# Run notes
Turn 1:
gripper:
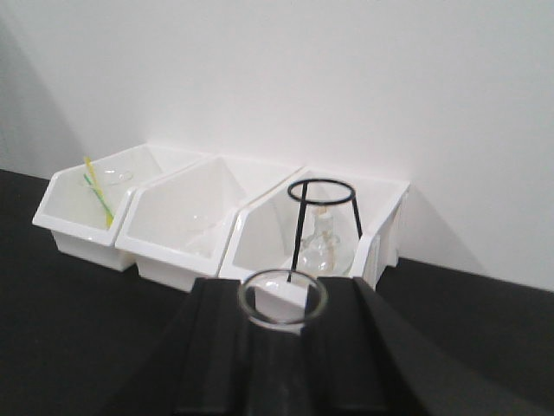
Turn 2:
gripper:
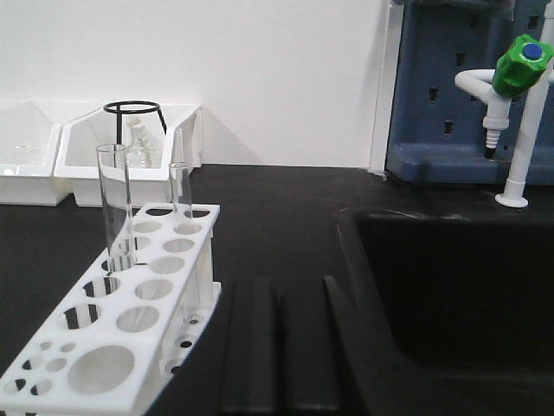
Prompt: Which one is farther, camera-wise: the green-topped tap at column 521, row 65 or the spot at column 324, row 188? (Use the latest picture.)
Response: The spot at column 324, row 188.

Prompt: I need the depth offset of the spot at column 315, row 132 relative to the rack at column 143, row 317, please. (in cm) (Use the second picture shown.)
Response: 54 centimetres.

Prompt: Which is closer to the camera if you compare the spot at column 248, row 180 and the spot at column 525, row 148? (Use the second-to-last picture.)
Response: The spot at column 525, row 148.

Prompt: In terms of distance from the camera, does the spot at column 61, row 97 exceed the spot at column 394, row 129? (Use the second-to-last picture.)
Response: Yep.

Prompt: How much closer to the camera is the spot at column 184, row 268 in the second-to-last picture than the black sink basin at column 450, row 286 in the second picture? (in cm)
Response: 14 centimetres.

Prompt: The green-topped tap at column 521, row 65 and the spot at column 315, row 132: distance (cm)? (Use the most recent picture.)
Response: 42 centimetres.

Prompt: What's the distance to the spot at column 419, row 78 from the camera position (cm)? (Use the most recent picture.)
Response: 72 centimetres.

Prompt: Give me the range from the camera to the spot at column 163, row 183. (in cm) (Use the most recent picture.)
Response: 60 centimetres.

